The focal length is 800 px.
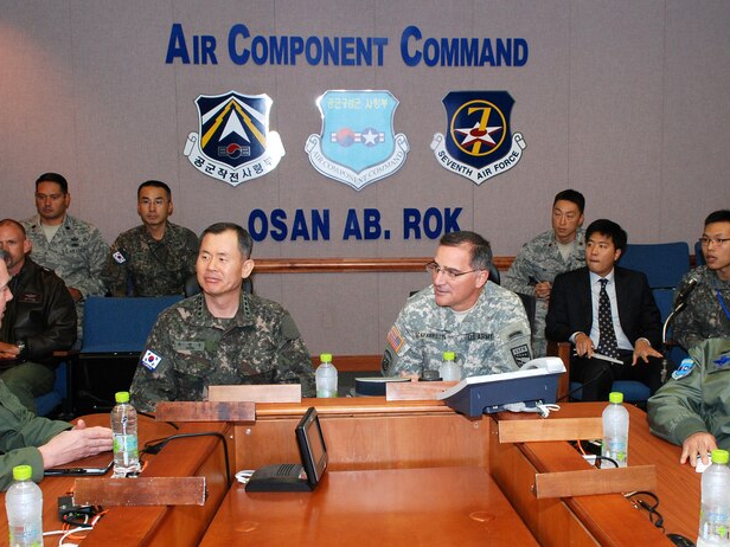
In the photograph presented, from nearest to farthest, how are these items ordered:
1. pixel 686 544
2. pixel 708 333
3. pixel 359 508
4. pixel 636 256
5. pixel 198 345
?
pixel 686 544
pixel 359 508
pixel 198 345
pixel 708 333
pixel 636 256

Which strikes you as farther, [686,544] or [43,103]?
[43,103]

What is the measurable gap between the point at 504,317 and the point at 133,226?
3.62 m

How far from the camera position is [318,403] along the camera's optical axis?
2.37 metres

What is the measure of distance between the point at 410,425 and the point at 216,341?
0.97 metres

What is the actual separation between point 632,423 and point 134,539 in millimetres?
1617

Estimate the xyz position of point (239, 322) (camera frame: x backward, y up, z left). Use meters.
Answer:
(-2.97, -0.18, 0.47)

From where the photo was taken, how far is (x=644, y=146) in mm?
6209

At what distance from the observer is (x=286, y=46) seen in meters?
5.85

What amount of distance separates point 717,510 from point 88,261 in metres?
4.63

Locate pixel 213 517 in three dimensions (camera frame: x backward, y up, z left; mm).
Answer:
(-1912, -589, 364)

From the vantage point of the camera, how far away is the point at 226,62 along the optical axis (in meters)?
5.83

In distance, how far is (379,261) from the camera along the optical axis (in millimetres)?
6055

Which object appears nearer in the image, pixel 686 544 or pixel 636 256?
pixel 686 544

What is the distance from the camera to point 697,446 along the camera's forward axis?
209 cm

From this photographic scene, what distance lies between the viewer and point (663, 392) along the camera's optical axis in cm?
240

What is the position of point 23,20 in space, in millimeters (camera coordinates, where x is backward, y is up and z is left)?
(-5716, 1823, 2464)

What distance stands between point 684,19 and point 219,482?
18.2ft

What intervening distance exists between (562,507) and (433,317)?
1581mm

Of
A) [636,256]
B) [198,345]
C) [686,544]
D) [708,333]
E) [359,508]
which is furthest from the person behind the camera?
[636,256]

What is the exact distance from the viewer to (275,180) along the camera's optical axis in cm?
598

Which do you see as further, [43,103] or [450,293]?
[43,103]

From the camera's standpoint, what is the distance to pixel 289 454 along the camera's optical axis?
2.28 meters
